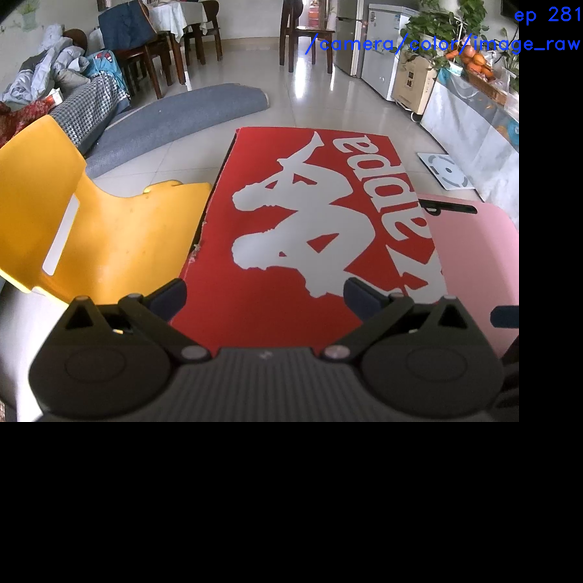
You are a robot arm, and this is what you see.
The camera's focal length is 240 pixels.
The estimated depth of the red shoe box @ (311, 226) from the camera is 0.228 meters.
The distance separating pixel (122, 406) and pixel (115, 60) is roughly 1.689 meters.
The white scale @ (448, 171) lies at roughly 0.891 meters from the camera.
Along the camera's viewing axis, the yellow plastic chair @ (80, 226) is 0.372 meters out.
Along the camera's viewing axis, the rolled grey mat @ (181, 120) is 1.027 meters out.
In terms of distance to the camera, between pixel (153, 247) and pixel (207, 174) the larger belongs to pixel (207, 174).
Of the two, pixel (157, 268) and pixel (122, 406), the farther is pixel (157, 268).
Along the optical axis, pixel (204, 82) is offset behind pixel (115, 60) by 0.661 meters.
